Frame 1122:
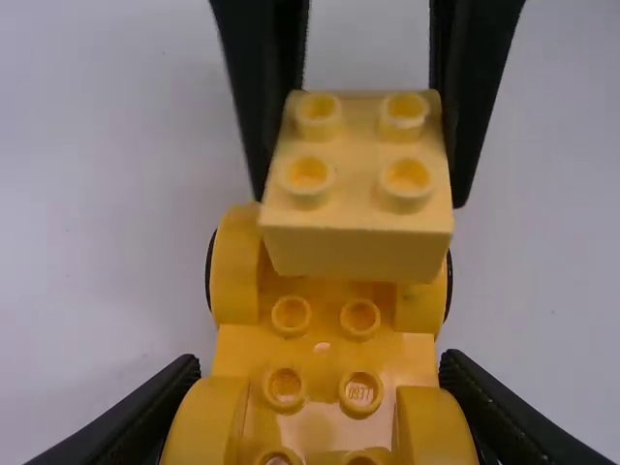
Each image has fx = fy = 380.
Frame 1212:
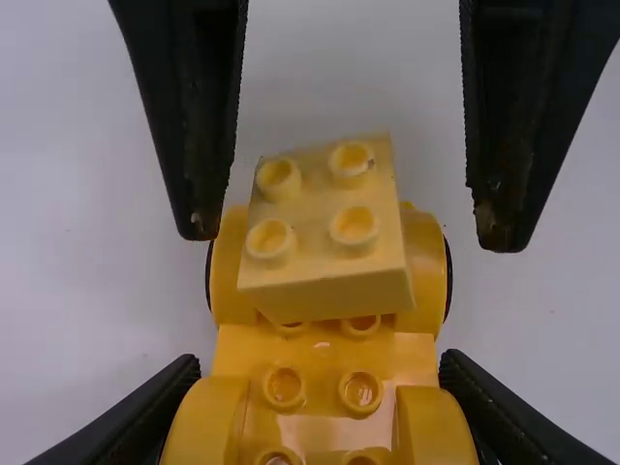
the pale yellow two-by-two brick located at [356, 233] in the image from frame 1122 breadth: 1.2 inches.
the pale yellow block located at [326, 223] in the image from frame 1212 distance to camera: 3.1 inches.
